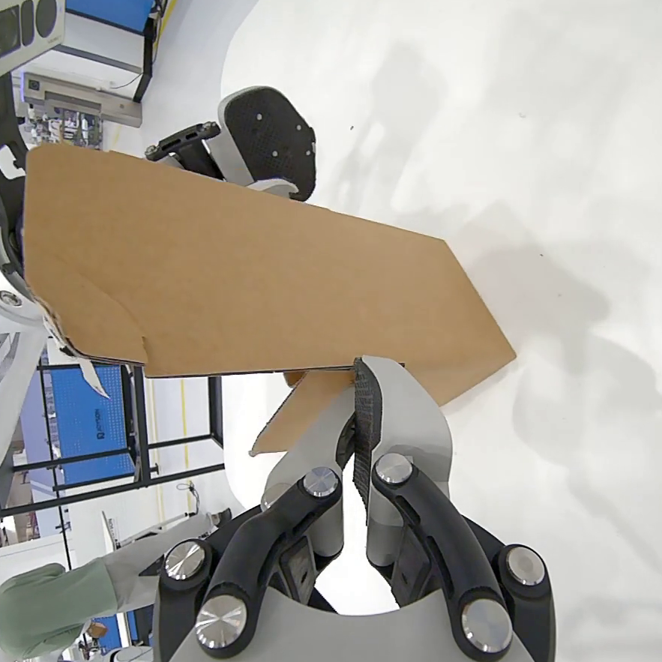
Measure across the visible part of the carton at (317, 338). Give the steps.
True size ≈ 17.2 cm
Edge pixels: (25, 259), (479, 382)
Apparent size = √((479 - 25)² + (382 - 259)²) = 470 px
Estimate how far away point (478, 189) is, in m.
0.18
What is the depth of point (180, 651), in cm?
5.5
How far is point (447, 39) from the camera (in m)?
0.19
